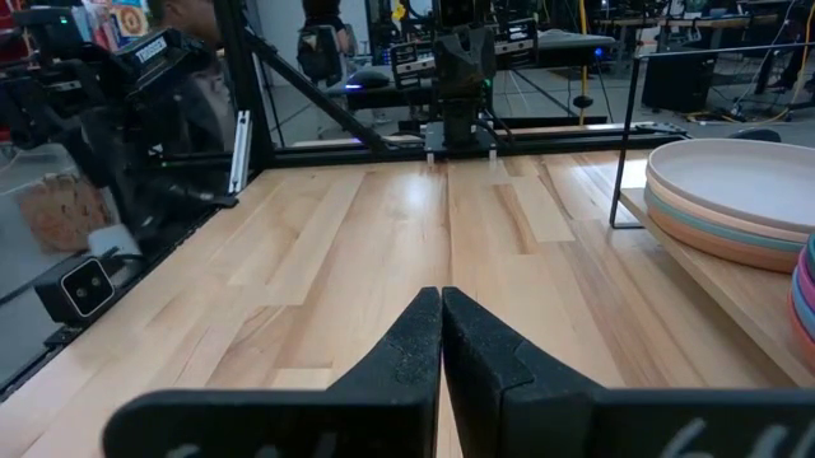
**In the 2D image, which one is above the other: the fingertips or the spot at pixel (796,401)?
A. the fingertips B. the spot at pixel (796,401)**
A. the fingertips

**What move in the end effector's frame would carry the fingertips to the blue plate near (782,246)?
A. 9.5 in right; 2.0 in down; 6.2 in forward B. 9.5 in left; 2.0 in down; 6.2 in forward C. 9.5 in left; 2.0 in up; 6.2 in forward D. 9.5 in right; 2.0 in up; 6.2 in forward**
A. 9.5 in right; 2.0 in down; 6.2 in forward

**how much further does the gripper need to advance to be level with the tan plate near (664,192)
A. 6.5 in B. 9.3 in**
B. 9.3 in

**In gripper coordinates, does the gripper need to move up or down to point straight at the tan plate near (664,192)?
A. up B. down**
B. down

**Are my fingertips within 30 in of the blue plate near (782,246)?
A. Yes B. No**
A. Yes

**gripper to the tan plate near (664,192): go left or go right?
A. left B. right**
B. right

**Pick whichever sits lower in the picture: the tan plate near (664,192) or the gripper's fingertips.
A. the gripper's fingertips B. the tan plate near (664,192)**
A. the gripper's fingertips

